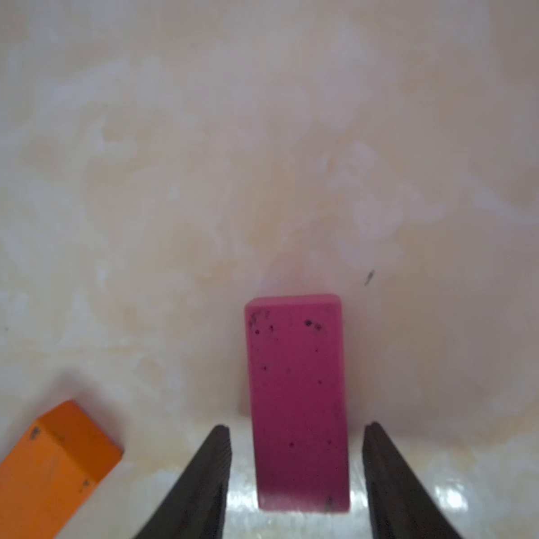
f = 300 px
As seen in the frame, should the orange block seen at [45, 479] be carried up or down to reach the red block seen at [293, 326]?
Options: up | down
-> up
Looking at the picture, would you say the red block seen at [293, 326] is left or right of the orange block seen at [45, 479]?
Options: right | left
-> right
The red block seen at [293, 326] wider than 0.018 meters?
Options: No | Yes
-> Yes
